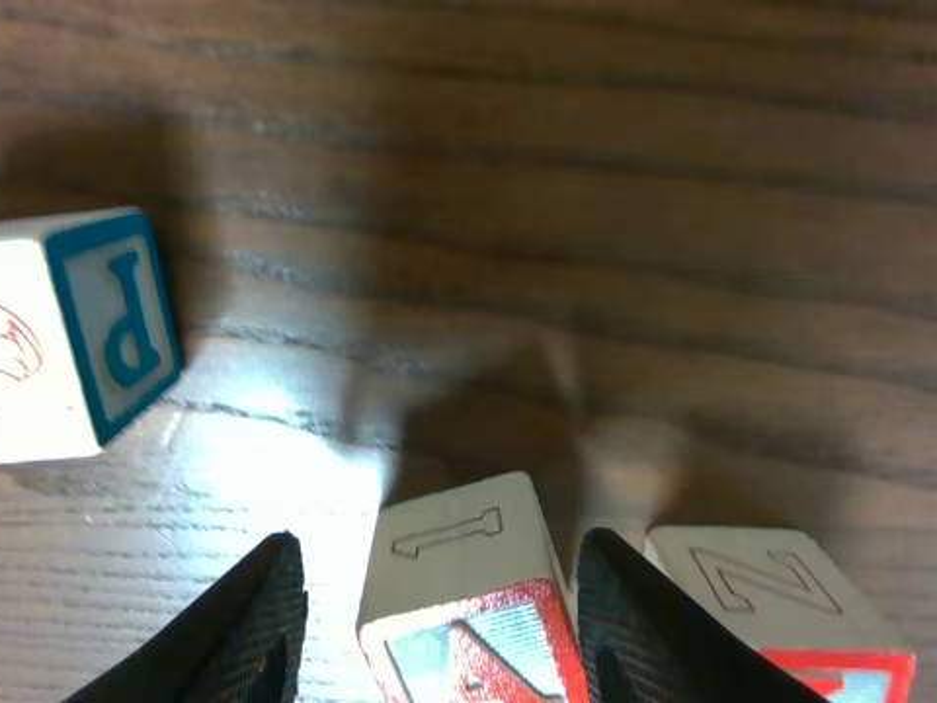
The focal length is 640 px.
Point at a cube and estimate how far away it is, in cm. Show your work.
Location: (463, 621)
Opposite edges: (357, 628), (563, 583)
Size in pixels = sqrt((563 - 357)^2 + (628 - 583)^2) = 211 px
True size: about 3.0 cm
Distance from the camera = focal length * true size / size in pixels = 640 * 3.0 / 211 = 9.1 cm
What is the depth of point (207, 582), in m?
0.12
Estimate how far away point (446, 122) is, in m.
0.10
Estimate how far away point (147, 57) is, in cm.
9.6
